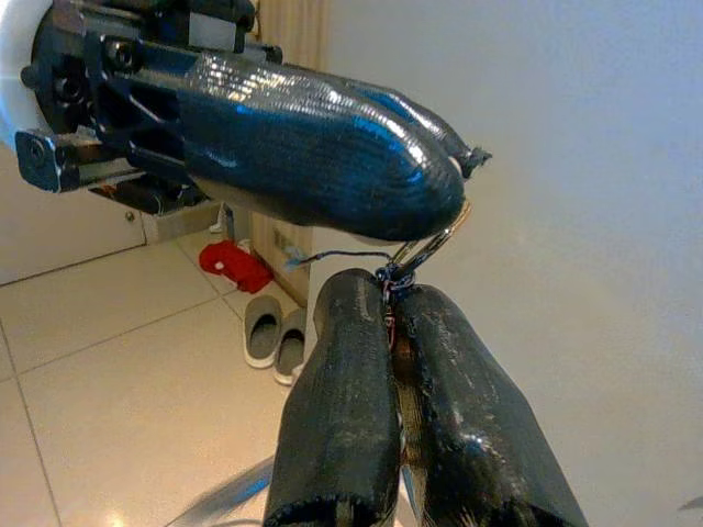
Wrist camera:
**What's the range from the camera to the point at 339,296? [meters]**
0.085 m or so.

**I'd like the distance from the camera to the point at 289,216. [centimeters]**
Depth: 8.1 cm.

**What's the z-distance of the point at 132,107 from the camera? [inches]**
The camera is 3.7 in from the point at 132,107.

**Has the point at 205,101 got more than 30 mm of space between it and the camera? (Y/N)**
Y

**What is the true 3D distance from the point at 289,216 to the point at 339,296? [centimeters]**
1.8 cm or so.

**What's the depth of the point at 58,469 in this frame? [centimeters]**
The camera is 90.3 cm from the point at 58,469.

